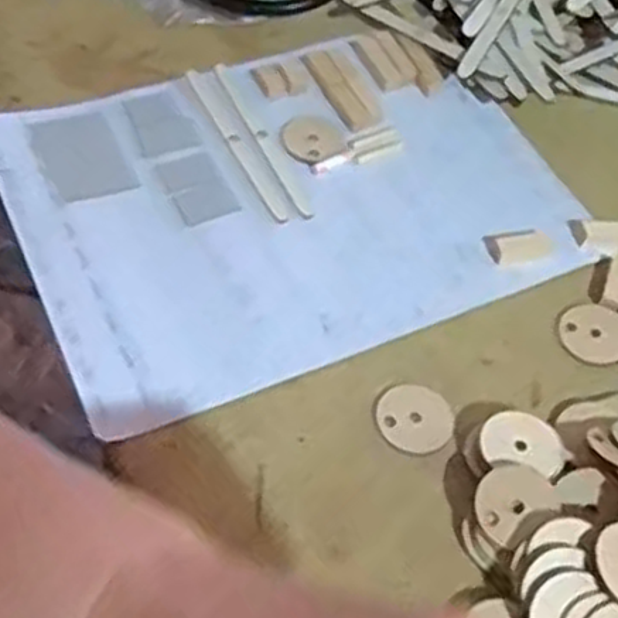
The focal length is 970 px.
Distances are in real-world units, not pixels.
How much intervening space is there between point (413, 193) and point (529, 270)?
0.073 meters

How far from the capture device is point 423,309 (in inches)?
18.35

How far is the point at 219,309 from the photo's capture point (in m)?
0.453

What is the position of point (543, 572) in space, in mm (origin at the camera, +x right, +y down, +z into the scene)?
(88, 98, 367)

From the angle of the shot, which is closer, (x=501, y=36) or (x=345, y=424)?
(x=345, y=424)

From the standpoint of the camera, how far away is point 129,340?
439 mm

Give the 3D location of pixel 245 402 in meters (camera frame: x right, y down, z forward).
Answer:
(-0.028, 0.041, 0.428)

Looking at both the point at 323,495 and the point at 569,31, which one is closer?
the point at 323,495

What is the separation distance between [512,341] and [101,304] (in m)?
0.195

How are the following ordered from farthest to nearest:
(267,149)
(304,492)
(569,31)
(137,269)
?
(569,31) → (267,149) → (137,269) → (304,492)

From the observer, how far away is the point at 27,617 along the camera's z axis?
0.723ft

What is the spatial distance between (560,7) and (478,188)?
0.505 feet

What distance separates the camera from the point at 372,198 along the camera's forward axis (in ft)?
1.653

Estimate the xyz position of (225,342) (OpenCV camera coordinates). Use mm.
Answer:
(-38, 15, 442)

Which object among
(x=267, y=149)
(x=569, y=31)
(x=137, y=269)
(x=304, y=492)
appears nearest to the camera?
(x=304, y=492)

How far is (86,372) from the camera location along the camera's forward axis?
42.4 cm

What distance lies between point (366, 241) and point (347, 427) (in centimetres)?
10.6

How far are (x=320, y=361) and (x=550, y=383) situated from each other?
4.24 inches

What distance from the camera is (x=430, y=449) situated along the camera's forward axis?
424mm

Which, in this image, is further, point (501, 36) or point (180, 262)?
point (501, 36)

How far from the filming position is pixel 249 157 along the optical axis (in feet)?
1.691

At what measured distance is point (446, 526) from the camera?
0.404 m

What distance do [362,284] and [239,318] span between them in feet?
0.208
